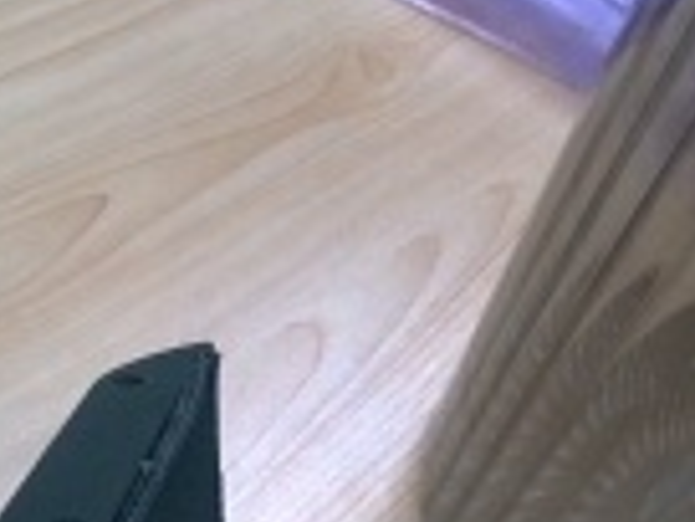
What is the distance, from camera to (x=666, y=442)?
162mm

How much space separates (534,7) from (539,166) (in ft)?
0.249

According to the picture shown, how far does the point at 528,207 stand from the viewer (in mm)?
336

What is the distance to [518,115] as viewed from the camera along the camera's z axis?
362mm

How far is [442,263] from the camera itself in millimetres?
314

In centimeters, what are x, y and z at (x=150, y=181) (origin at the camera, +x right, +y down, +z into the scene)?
(-5.3, -2.1, 30.6)

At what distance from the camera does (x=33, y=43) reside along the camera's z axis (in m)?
0.328

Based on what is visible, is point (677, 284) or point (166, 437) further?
point (677, 284)

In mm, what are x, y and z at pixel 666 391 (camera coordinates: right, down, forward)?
(47, 19, 159)

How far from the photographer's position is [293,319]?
11.35 inches

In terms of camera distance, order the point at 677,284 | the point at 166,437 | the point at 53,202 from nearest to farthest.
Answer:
1. the point at 166,437
2. the point at 677,284
3. the point at 53,202

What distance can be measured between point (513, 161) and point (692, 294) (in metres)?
0.202

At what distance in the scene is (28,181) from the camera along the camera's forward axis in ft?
0.970

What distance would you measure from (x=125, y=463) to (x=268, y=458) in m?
0.182

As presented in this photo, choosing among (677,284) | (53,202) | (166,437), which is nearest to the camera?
(166,437)

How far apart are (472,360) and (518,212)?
0.362 feet

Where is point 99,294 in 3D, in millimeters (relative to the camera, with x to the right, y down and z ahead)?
(-61, 9, 279)

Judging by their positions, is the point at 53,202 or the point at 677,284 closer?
the point at 677,284

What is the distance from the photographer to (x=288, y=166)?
322 mm

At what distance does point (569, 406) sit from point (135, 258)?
14.2 cm

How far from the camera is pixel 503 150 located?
350mm

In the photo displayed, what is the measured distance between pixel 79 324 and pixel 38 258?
22 millimetres
